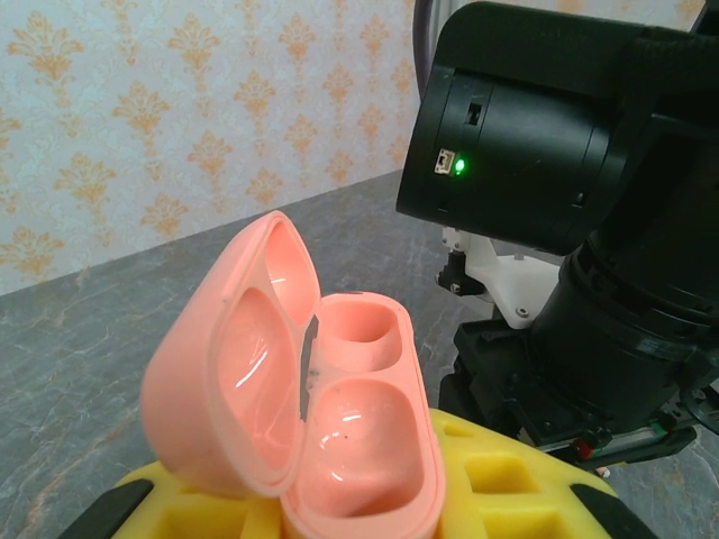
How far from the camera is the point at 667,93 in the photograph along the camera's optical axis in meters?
0.109

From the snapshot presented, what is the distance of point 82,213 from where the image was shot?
47.2 cm

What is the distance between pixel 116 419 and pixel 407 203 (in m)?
0.291

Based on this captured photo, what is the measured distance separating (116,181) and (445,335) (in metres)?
0.388

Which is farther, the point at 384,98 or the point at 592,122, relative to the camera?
the point at 384,98

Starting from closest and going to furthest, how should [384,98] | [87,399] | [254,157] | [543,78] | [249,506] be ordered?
[249,506] → [543,78] → [87,399] → [254,157] → [384,98]

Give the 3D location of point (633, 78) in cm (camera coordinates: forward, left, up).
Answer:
(11.0, -7.0, 4.8)

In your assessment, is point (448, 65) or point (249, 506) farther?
point (448, 65)

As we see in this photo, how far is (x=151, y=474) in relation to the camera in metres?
0.066

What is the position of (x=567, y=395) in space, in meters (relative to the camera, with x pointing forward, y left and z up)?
(0.172, -0.084, -0.049)

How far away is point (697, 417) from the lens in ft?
0.567

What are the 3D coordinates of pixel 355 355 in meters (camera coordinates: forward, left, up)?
(0.085, 0.000, -0.016)

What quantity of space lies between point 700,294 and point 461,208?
75mm

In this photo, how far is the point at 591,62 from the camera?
0.367 ft

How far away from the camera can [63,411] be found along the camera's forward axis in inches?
12.67

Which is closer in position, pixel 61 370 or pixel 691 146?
pixel 691 146

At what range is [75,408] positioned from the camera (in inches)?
12.80

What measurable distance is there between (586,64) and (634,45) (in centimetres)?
1.0

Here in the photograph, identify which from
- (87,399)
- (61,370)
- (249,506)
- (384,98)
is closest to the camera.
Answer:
(249,506)

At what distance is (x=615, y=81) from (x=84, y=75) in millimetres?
479

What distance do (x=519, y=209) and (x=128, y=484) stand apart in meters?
0.113

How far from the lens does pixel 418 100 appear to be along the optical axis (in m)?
0.781

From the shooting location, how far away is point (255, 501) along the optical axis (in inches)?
2.30
